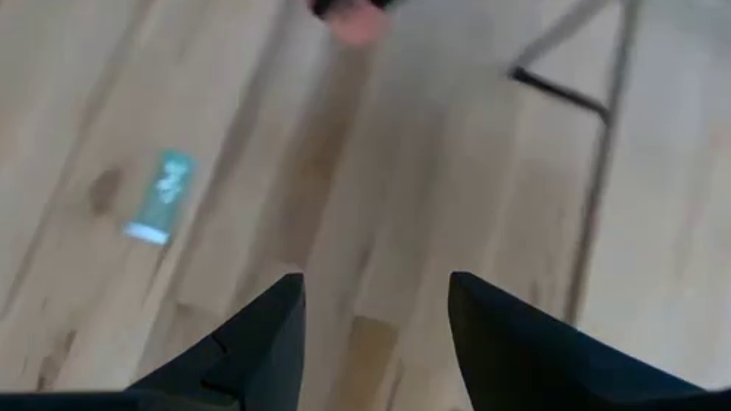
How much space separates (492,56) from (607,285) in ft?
0.814

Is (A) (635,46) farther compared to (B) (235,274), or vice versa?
(B) (235,274)

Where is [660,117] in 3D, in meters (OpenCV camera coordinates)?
(0.160, -0.048, 0.267)

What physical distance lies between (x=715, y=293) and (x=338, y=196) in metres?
0.237

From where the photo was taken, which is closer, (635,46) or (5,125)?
(635,46)

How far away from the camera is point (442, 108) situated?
402 mm

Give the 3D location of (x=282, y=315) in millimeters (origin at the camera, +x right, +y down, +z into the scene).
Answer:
(-14, 19, 81)

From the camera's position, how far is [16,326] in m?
0.297

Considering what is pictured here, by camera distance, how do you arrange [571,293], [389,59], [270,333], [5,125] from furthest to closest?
[389,59] > [5,125] > [571,293] > [270,333]

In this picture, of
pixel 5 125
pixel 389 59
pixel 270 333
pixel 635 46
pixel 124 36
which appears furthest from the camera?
pixel 389 59

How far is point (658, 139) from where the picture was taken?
0.865 ft

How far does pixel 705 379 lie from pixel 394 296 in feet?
0.627

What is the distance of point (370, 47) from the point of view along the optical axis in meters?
0.395

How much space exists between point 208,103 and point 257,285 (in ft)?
0.459

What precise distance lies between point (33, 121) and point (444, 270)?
0.319 meters

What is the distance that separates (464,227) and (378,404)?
0.497ft

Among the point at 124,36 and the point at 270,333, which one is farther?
the point at 124,36

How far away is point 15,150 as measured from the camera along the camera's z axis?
314 millimetres

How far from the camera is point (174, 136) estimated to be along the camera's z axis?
34.3 cm

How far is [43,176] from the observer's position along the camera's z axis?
1.037 ft

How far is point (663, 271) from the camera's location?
0.820 feet

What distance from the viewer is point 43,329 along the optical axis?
0.300 meters

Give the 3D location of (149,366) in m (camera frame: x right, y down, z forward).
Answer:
(-0.146, 0.109, 0.313)
